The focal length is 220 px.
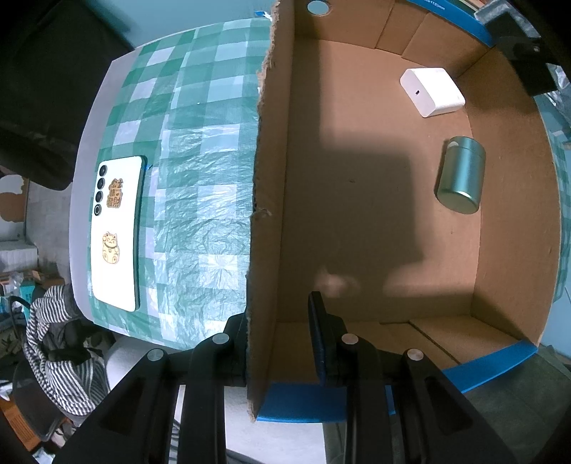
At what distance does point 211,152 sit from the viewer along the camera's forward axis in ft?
0.586

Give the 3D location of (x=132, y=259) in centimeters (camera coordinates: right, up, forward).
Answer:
(-15.1, -1.9, 18.0)

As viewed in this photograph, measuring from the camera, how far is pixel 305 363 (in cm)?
11.6

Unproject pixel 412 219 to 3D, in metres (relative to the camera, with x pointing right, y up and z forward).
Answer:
(0.116, 0.019, 0.172)

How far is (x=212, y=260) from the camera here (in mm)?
182

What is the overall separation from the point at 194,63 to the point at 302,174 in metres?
0.188

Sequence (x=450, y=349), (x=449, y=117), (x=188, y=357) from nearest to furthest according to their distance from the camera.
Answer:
(x=188, y=357), (x=450, y=349), (x=449, y=117)

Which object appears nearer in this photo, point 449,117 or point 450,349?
point 450,349

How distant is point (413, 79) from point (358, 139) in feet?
0.314

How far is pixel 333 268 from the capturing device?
17.7 cm

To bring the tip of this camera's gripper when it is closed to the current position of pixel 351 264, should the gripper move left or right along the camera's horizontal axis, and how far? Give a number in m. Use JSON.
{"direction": "right", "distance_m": 0.057}

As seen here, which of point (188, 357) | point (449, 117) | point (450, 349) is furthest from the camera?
point (449, 117)

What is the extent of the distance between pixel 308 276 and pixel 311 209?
5.5cm

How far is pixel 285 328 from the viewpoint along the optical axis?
0.548 ft

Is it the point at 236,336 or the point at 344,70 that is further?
the point at 344,70

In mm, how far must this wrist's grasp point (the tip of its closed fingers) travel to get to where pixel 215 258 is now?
80

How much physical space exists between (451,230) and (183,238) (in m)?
0.257

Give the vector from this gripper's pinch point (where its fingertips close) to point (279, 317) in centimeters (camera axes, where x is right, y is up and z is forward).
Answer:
(-0.3, -3.1, 4.8)

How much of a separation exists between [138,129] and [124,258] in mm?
140

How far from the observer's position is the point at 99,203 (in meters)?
0.177

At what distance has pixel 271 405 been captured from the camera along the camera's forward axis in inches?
3.16

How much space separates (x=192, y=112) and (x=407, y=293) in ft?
0.884

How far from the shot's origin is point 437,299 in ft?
0.573

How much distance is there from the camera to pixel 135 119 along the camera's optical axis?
17.8cm

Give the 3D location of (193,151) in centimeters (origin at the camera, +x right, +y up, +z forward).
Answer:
(-8.3, 8.2, 17.9)

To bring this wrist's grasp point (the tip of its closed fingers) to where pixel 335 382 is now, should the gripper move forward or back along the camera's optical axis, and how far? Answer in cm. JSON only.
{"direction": "back", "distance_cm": 6.6}
